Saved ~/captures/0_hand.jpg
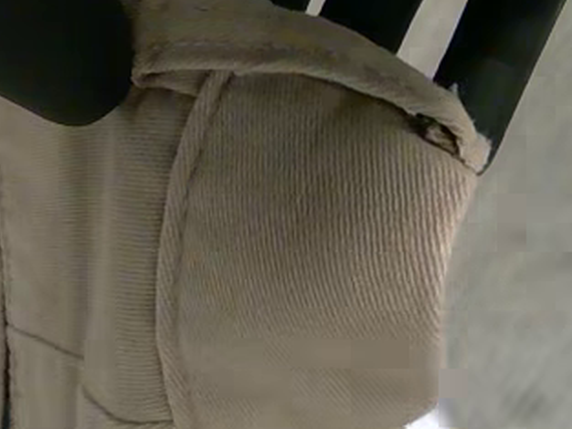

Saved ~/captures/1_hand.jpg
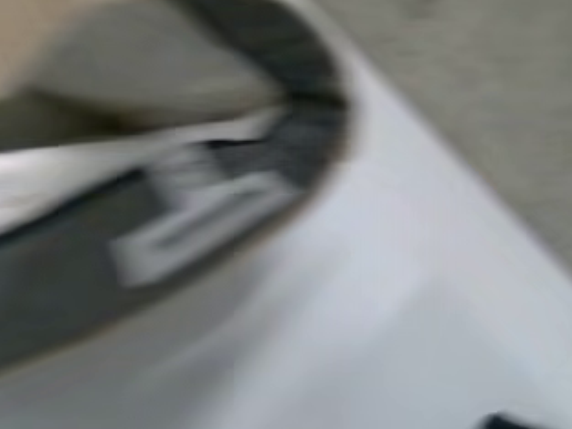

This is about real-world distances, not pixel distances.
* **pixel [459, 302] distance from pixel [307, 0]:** 0.32 metres.
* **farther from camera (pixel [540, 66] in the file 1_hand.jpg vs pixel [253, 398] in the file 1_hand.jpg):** Pixel [540, 66] in the file 1_hand.jpg.
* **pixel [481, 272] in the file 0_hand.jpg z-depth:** 0.64 metres.
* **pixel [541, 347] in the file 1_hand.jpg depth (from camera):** 0.51 metres.
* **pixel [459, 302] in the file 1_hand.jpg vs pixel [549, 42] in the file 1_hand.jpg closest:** Pixel [459, 302] in the file 1_hand.jpg.
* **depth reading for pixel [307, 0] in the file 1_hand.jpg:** 0.66 metres.
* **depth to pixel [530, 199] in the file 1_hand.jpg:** 0.63 metres.
